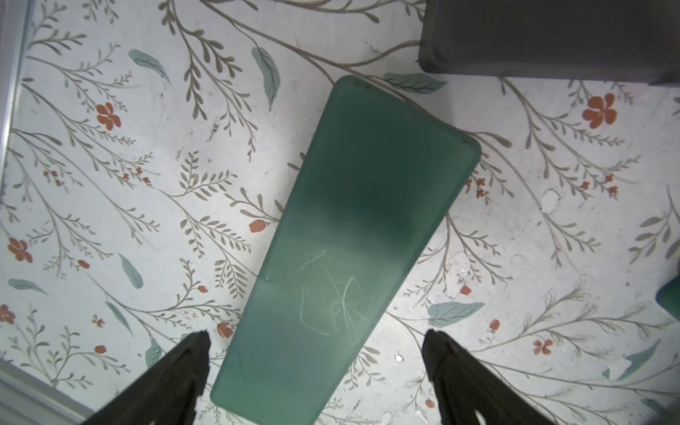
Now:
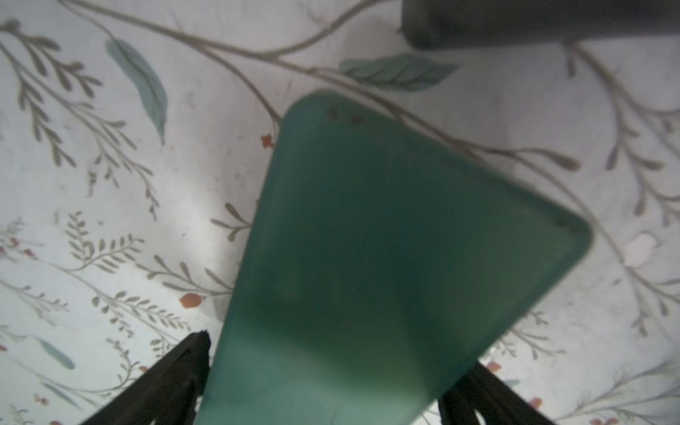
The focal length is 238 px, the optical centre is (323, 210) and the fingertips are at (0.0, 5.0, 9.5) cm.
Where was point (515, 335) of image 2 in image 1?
[479, 263]
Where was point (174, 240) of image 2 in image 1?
[258, 176]
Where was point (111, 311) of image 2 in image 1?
[192, 232]
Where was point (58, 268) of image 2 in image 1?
[164, 194]
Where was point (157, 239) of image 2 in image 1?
[246, 175]
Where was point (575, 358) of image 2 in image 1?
[519, 284]
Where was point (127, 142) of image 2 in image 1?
[246, 107]
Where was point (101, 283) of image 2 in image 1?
[193, 208]
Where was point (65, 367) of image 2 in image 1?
[134, 285]
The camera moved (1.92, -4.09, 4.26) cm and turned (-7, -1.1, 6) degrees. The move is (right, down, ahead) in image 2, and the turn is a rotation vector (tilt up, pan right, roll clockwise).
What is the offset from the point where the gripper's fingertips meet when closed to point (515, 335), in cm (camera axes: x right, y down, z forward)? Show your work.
In image 1: (479, 263)
Lens distortion: small
Corrected for the turn = (479, 263) rotated by (7, 1.1, -6) degrees = (486, 217)
Disparity in y = 217 - 335 = -118 px
Pixels from centre = 217 - 210 = 7 px
Depth = (focal length × move down - pixels from centre × move ahead) / disparity = (238 × (-4.09) - 7 × 4.26) / (-118) = (-973.42 - 29.82) / (-118) = -1003.24 / (-118) = 8.5 cm
Right of the camera ≈ 6.9 cm
Down from the camera ≈ 4.2 cm
Offset = (right, down, depth) - fingertips = (6.9, 4.2, 8.5) - (0.0, 5.0, 9.5) = (6.9, -0.8, -1.0) cm
If I closed now, would that point be between the fingertips? no
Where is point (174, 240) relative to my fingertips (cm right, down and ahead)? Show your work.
In image 1: (258, 176)
Lens distortion: small
Corrected for the turn = (258, 176) rotated by (7, 1.1, -6) degrees = (257, 153)
Disparity in y = 153 - 240 = -87 px
Pixels from centre = 153 - 210 = -57 px
Depth = (focal length × move down - pixels from centre × move ahead) / disparity = (238 × (-4.09) - (-57) × 4.26) / (-87) = (-973.42 - (-242.82)) / (-87) = -730.6 / (-87) = 8.4 cm
Right of the camera = (x - centre x) × depth / focal length = (174 - 323) × 8.4 / 238 = -5.3 cm
Down from the camera = (y - centre y) × depth / focal length = (240 - 210) × 8.4 / 238 = 1.1 cm
Offset = (right, down, depth) - fingertips = (-5.3, 1.1, 8.4) - (0.0, 5.0, 9.5) = (-5.3, -3.9, -1.1) cm
If I closed now, would that point be between the fingertips? no
